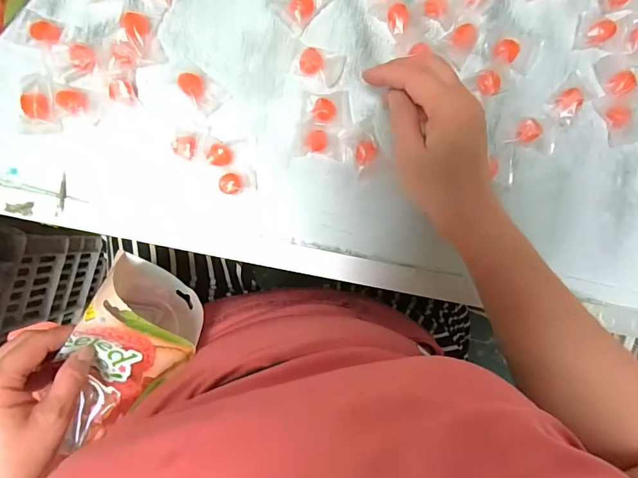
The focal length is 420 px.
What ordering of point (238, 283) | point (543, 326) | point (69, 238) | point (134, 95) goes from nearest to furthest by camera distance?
1. point (543, 326)
2. point (134, 95)
3. point (238, 283)
4. point (69, 238)

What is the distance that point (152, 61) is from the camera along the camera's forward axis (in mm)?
369

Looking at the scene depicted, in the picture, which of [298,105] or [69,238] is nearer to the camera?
[298,105]

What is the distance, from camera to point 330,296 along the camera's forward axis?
1.362 ft

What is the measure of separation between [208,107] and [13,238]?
42.8cm

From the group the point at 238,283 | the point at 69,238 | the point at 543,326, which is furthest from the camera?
the point at 69,238

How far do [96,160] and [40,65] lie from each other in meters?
0.09

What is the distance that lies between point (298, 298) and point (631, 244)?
32.9 cm

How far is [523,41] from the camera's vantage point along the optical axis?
15.41 inches

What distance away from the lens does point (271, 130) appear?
378 millimetres

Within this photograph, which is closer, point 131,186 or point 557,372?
point 557,372

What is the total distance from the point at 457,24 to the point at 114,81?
31.0cm

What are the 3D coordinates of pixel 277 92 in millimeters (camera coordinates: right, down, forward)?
(-38, -134, 379)

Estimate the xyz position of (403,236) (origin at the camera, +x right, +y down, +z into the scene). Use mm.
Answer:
(79, -3, 388)

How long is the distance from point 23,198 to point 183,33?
7.99 inches

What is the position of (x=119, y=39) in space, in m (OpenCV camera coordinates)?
(-0.169, -0.170, 0.353)

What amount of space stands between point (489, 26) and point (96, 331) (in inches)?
17.24

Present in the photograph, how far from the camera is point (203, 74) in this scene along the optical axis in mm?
374

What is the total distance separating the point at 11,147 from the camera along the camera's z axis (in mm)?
368

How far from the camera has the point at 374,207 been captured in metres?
0.39

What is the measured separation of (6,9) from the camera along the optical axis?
0.36m

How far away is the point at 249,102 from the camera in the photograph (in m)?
0.38

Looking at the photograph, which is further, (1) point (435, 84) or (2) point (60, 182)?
(2) point (60, 182)
